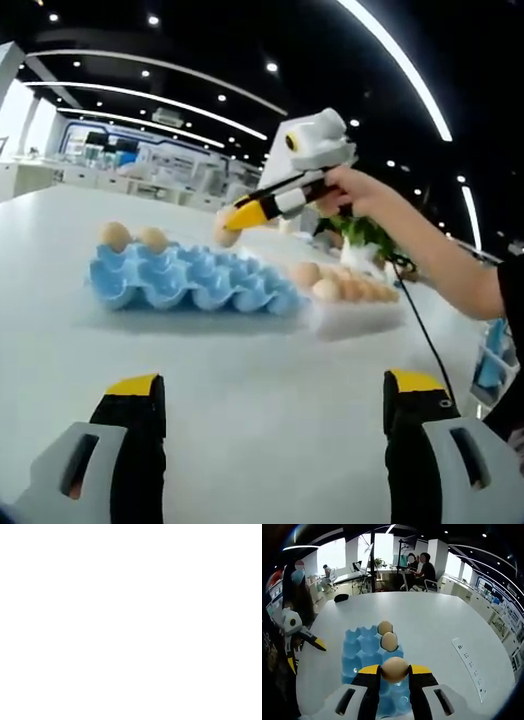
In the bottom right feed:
**Which is the more faraway one, the blue egg tray @ (x=360, y=654) or the brown egg @ (x=394, y=669)? Return JSON.**
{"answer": "blue egg tray"}

**Next, the distance between the surface at (x=342, y=585) and the blue egg tray @ (x=360, y=654). I need it in meters. Return JSON.**
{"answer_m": 4.470}

**What's the range from the camera to the white round table @ (x=434, y=626) in meters? Return JSON.**
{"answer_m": 0.320}

**Could you estimate how far the surface at (x=432, y=589) is from the camera in meters? Return JSON.**
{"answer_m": 1.633}

**Estimate the distance between the camera and the surface at (x=408, y=626). I need it in meters. Return JSON.**
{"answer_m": 0.310}

**What is the depth value of the surface at (x=342, y=585) in meters? Return JSON.**
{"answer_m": 3.321}

**Is the surface at (x=329, y=623) further away from the camera than the surface at (x=336, y=569)? Return JSON.**
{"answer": false}

**Taking depth into account, what's the distance between the surface at (x=389, y=561) and the brown egg @ (x=394, y=669) in meters? Return JSON.**
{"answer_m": 4.461}

